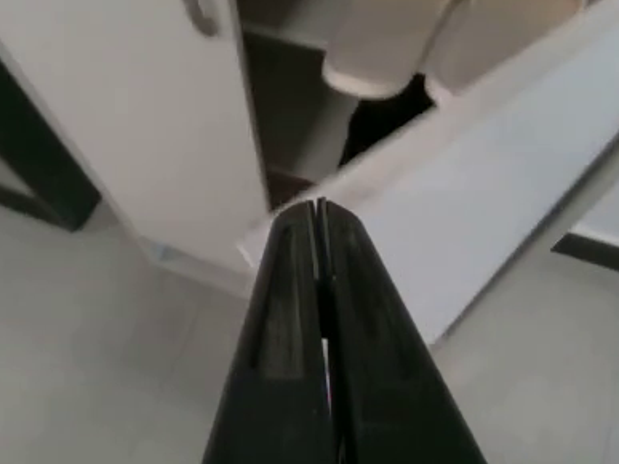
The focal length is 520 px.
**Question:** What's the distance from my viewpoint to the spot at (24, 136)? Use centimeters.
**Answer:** 86.3 cm

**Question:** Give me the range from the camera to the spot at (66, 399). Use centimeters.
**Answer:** 103.4 cm

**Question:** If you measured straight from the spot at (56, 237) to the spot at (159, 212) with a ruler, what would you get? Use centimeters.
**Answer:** 54.6 cm

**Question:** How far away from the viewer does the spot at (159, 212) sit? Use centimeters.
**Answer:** 76.8 cm

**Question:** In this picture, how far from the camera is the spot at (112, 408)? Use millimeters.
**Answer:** 1022 mm

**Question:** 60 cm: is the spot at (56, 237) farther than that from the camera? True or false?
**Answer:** true

